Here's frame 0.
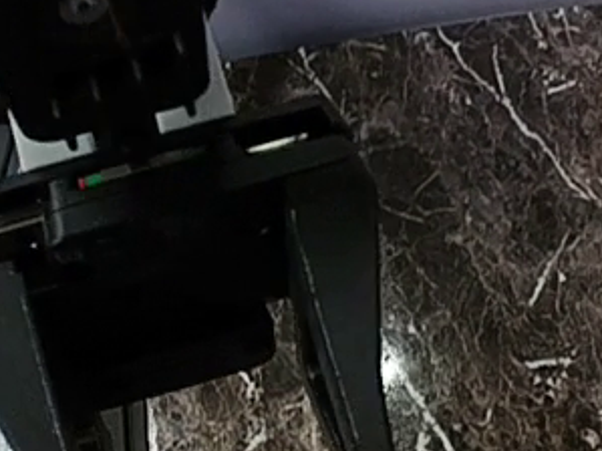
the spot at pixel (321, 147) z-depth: 156 millimeters.
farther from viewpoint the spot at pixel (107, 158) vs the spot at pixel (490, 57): The spot at pixel (490, 57).
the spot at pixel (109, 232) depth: 143 millimeters.
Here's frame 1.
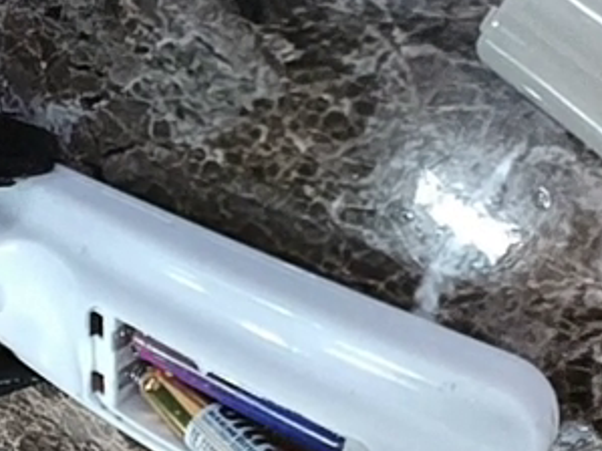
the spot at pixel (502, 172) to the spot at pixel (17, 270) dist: 92 millimeters.
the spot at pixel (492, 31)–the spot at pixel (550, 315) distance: 42 millimeters.
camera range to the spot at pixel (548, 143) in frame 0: 650 millimeters.
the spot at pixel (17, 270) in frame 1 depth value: 127 millimeters.
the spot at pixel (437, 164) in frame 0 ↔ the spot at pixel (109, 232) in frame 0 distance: 535 millimeters.
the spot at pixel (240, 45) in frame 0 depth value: 790 millimeters.
